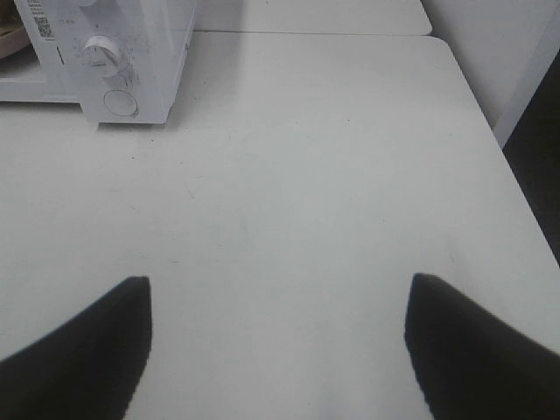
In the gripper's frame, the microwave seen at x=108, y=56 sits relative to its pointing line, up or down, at 0.043 m up.
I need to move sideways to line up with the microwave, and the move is 0.161 m left.
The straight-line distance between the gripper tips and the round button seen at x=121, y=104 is 0.437 m.
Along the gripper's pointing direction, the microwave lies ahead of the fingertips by 0.353 m.
